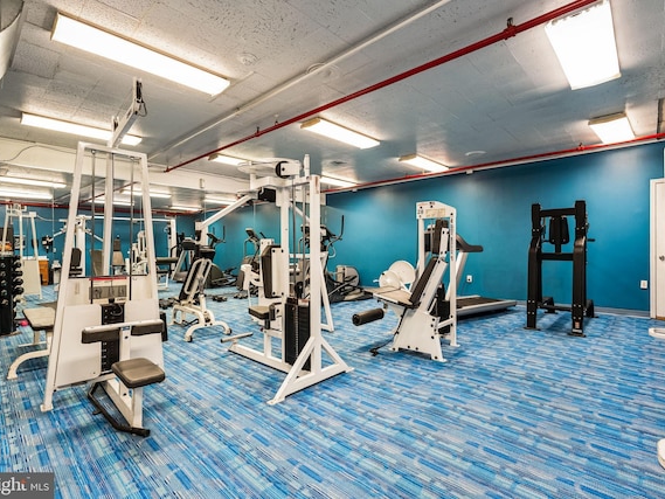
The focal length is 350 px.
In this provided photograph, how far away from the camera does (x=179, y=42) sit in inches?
118

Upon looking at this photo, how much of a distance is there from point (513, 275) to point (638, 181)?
2.55 metres

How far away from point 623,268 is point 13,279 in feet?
30.6

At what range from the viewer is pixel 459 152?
628cm

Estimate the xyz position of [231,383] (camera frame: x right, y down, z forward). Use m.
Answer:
(-0.90, 1.22, 3.19)

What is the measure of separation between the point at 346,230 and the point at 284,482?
8.41 meters

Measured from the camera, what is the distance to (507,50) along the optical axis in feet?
9.95

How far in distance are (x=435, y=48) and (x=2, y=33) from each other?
3.11 meters

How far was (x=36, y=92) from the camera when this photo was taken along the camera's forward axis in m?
4.05

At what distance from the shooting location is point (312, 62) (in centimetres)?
333

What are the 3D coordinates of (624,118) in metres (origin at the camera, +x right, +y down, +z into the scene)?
(3.90, -1.74, 4.45)

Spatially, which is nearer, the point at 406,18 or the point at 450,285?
the point at 406,18

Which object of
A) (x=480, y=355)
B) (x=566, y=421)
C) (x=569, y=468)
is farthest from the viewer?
(x=480, y=355)

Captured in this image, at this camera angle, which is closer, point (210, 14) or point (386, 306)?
point (210, 14)

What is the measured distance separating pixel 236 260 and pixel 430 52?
384 inches

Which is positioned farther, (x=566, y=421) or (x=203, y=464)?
(x=566, y=421)

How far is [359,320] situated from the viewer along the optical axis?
343 centimetres

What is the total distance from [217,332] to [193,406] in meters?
2.36

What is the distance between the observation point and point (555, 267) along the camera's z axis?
6.38 m

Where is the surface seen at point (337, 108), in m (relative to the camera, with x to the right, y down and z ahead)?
(0.07, -1.77, 4.33)

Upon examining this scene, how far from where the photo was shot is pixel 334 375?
10.9 feet

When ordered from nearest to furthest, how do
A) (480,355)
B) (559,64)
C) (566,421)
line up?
(566,421), (559,64), (480,355)

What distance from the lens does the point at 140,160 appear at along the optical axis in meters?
2.99
